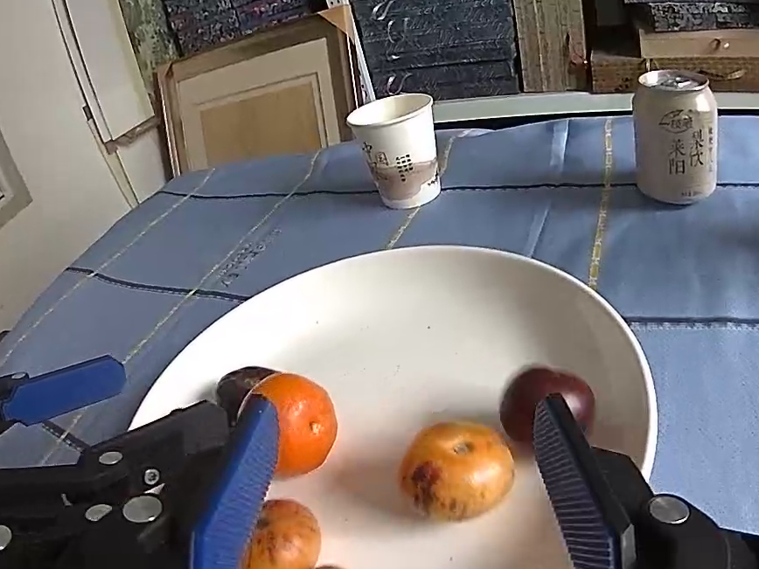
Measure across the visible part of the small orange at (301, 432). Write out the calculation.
Physical size ~ 4.6 cm
Opposite edges: (285, 372), (312, 469)
Size in the image = sqrt((312 - 285)**2 + (469 - 372)**2) = 101 px
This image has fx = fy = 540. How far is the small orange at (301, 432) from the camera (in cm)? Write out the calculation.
Depth = focal length * physical size / size in the image = 540 * 4.6 / 101 = 24.6 cm
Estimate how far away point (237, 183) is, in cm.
60.6
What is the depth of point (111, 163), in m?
1.374
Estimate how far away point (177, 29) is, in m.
1.466
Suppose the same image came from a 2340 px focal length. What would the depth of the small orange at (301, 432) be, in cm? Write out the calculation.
Depth = focal length * physical size / size in the image = 2340 * 4.6 / 101 = 106.6 cm
